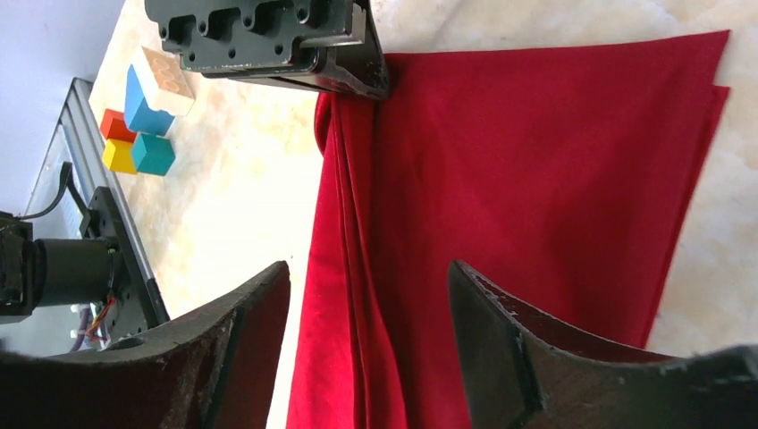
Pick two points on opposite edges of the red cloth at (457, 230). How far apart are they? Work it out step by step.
Physical size ≈ 16.0 cm
Edges: (314, 230), (678, 230)
Apparent size = 678 − 314 = 364 px
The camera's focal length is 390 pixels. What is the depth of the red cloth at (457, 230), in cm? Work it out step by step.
Distance from the camera = focal length × physical size / apparent size = 390 × 16.0 / 364 = 17.1 cm
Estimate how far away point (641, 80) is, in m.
0.139
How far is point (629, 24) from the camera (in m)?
0.146
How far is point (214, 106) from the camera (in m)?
0.314
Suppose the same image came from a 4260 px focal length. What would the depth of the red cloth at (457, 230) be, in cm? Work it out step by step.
Distance from the camera = focal length × physical size / apparent size = 4260 × 16.0 / 364 = 187.3 cm
